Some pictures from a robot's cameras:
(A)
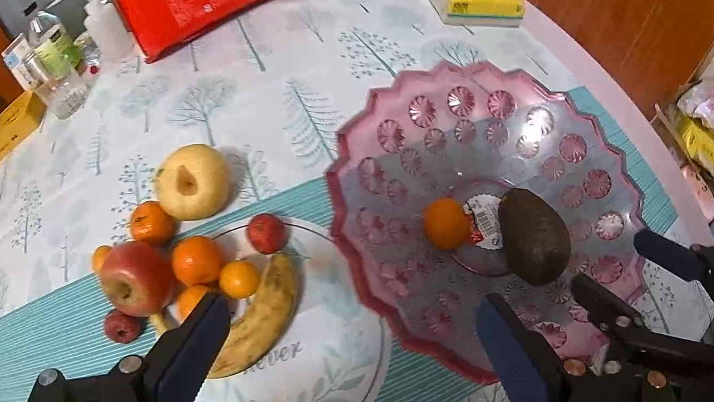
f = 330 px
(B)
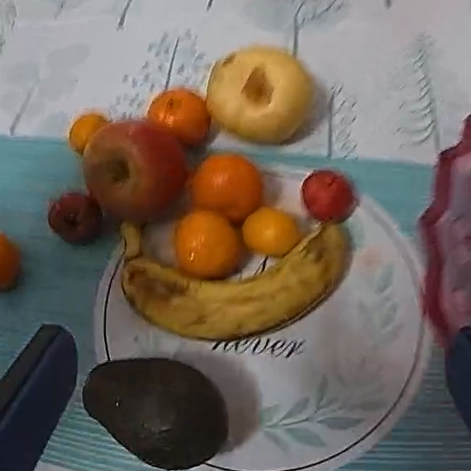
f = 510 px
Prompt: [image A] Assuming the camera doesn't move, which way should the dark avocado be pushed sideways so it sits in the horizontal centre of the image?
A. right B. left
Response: B.

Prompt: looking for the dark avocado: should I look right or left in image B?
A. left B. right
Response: A.

